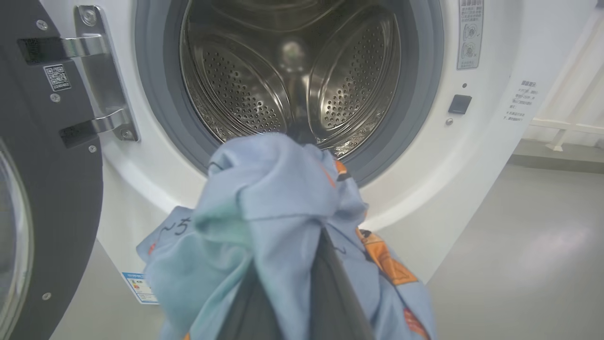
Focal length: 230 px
what is distance of the point at (40, 139) to the camera
(in centimeters)
Roughly 18.9 centimetres.
what is distance of the point at (547, 253) to the camera
(in centimeters)
Roughly 72.8 centimetres.
what is distance of the point at (477, 140) to the camera
(in centimeters)
Roughly 29.3 centimetres.
what is distance of the point at (490, 156) to the camera
(in centimeters)
Roughly 30.3 centimetres.
